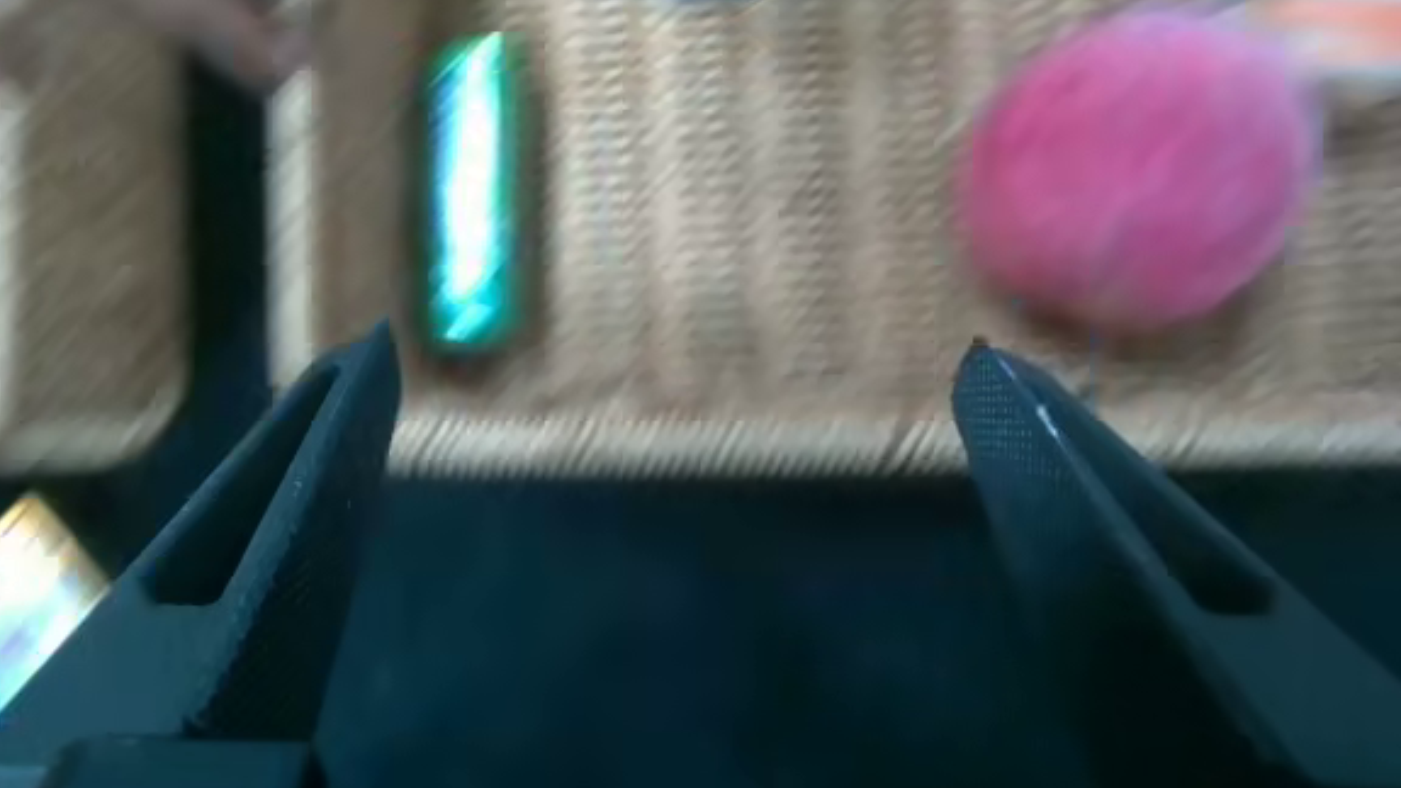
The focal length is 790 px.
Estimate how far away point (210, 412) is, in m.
0.252
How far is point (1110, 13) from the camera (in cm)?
21.4
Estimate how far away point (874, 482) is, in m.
0.227
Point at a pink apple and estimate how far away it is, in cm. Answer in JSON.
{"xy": [1141, 171], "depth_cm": 15.0}
